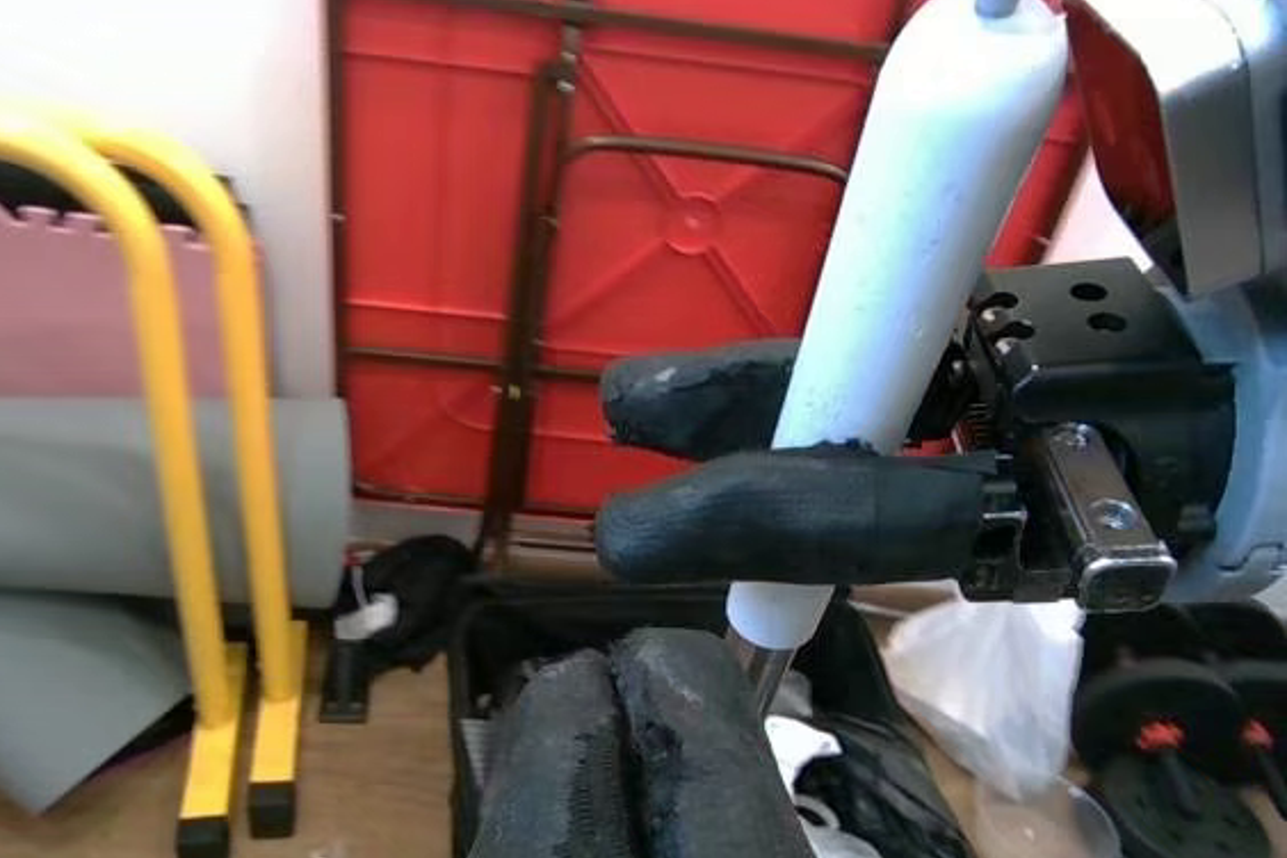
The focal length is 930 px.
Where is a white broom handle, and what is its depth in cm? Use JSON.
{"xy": [900, 258], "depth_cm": 13.9}
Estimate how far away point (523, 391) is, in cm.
106.8
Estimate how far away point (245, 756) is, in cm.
105.5
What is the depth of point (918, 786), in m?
0.863
